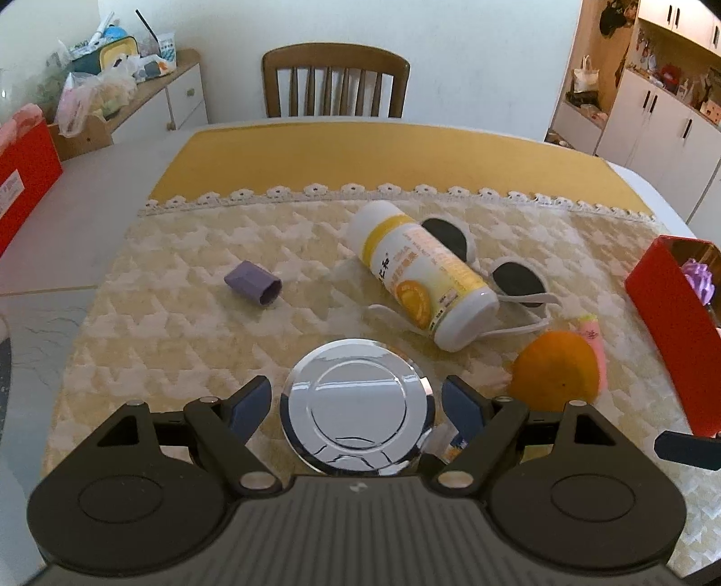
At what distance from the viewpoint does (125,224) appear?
0.873ft

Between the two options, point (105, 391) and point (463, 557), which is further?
point (105, 391)

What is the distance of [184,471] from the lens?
5.7cm

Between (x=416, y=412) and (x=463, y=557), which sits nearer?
(x=463, y=557)

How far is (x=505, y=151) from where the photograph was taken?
387 mm

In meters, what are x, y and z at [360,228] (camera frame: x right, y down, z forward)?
(0.002, -0.046, 0.215)

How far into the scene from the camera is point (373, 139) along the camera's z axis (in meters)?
0.372

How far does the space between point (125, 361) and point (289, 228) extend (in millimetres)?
160

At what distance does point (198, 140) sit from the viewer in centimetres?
37.0

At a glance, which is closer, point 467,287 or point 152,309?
point 467,287

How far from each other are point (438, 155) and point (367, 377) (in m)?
0.300

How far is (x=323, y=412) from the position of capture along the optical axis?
0.142m

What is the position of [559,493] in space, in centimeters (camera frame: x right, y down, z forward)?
(4.0, 3.8, 4.9)

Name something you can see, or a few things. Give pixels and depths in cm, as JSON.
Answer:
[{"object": "chrome disc", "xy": [356, 408], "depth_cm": 14.3}]

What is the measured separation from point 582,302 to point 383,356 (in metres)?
0.184

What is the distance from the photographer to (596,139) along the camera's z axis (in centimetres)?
188.5

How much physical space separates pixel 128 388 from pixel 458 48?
118.7 cm

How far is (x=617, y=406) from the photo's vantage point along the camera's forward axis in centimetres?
17.4
